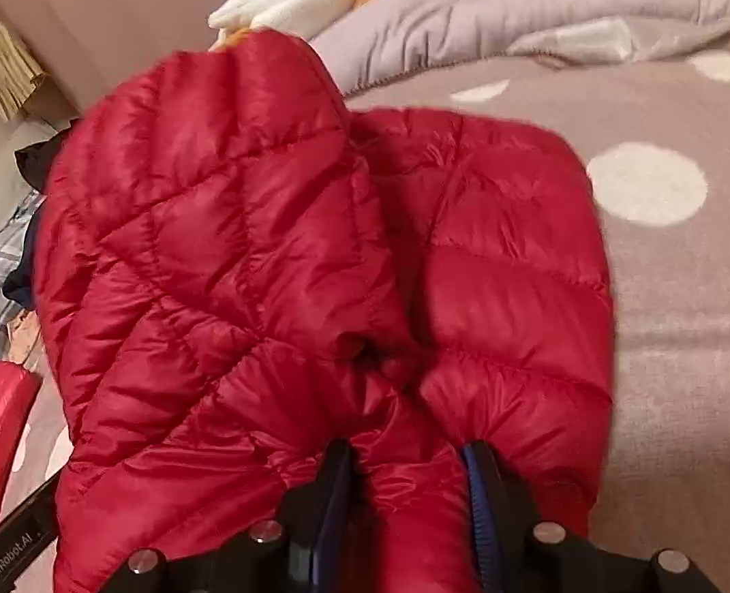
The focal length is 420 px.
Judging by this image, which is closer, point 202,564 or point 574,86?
point 202,564

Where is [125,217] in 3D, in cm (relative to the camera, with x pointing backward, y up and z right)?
(-12.3, 2.9, -8.1)

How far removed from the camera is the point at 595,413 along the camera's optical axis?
0.353 feet

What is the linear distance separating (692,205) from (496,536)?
18.0 centimetres

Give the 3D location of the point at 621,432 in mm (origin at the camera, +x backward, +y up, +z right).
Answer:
(-115, -43, 85)

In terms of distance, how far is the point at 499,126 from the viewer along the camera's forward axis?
187 millimetres

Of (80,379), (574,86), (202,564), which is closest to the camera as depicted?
(202,564)

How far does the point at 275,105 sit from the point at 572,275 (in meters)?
0.118

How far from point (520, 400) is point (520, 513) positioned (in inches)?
1.62

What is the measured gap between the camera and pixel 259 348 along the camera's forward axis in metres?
0.115

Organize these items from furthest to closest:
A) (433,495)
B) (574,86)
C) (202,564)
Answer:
(574,86)
(433,495)
(202,564)

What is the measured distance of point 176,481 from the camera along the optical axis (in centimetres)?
10.2

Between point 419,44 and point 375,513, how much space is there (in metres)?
0.380

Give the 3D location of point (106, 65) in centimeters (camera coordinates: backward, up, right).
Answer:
(-116.8, 89.0, -98.2)

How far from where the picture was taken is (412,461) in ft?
0.349

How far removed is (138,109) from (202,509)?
139mm

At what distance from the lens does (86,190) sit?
0.418 ft

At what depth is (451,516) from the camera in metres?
0.091

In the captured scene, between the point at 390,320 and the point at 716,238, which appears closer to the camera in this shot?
the point at 390,320

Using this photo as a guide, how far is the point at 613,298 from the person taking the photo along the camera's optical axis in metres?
0.147

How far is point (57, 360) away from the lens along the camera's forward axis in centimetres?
12.8

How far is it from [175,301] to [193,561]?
78mm
